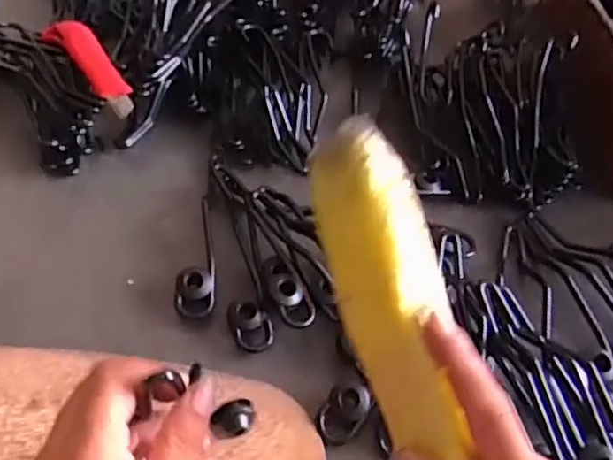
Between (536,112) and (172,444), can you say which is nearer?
(172,444)

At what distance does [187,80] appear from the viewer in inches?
27.73

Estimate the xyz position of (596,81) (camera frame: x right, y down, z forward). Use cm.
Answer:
(32.9, -16.8, 69.6)

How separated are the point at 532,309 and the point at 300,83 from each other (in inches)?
13.43

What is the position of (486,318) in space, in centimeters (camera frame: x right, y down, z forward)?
(15.2, 7.5, 51.5)

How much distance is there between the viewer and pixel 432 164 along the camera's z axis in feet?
2.159

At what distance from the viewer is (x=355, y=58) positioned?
0.798 metres

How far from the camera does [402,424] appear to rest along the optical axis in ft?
0.967

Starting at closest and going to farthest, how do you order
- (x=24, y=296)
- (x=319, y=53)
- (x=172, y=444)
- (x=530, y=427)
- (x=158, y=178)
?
(x=172, y=444) < (x=530, y=427) < (x=24, y=296) < (x=158, y=178) < (x=319, y=53)

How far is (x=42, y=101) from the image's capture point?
63.7 centimetres

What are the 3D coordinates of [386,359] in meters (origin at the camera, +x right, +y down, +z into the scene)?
(0.039, 0.063, 0.296)

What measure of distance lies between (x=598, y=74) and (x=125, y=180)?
0.540 meters

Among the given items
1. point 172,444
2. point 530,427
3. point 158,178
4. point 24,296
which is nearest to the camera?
point 172,444

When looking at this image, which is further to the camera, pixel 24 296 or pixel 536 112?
pixel 536 112

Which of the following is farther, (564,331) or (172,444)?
(564,331)

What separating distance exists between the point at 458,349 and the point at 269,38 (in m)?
0.529

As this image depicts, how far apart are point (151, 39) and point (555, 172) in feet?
1.495

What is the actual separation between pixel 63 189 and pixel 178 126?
15.4 cm

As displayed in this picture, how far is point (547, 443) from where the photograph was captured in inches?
17.97

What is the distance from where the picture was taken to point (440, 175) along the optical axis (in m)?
0.674

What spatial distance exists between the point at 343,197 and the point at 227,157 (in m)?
0.381

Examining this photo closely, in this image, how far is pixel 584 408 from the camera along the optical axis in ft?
1.569

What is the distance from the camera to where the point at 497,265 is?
61.5 centimetres
